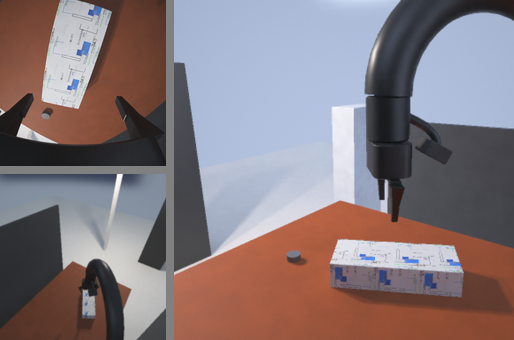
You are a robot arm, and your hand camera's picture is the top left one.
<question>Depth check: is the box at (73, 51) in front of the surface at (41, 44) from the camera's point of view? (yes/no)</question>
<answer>yes</answer>
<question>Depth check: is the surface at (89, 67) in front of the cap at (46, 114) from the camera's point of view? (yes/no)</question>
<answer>yes</answer>
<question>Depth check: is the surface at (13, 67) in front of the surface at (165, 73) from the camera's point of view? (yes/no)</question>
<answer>yes</answer>
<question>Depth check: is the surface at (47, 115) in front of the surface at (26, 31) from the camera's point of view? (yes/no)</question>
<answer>no</answer>
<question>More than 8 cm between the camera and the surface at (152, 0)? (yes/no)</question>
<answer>yes</answer>
